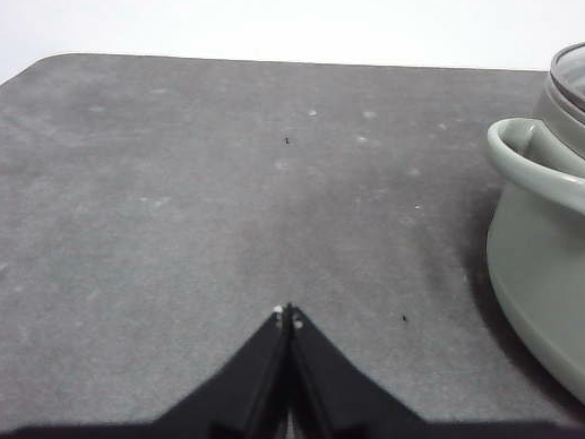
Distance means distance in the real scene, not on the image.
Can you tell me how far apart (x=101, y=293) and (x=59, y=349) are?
0.05 metres

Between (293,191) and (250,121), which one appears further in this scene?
(250,121)

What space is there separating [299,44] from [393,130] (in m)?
0.25

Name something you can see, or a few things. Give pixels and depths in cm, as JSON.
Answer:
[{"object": "pot", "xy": [579, 243], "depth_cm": 21.9}]

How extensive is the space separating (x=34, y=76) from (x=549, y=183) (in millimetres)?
634

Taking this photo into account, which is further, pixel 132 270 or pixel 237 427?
pixel 132 270

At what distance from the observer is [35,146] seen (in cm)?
47.7

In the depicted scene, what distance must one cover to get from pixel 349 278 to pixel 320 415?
254mm

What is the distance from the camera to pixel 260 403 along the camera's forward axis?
8.6cm

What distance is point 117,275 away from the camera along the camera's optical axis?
0.33m

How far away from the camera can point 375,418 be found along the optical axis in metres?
0.08

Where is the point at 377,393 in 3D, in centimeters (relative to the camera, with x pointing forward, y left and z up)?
(8.8, -1.4, -3.0)

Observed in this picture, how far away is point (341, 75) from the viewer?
693 millimetres

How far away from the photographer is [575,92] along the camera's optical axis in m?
0.23

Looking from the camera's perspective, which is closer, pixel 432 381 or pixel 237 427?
pixel 237 427

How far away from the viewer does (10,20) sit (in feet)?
2.28

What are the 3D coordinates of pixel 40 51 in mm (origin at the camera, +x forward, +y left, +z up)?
(717, 351, 234)

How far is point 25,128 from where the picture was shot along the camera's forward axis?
0.51 metres
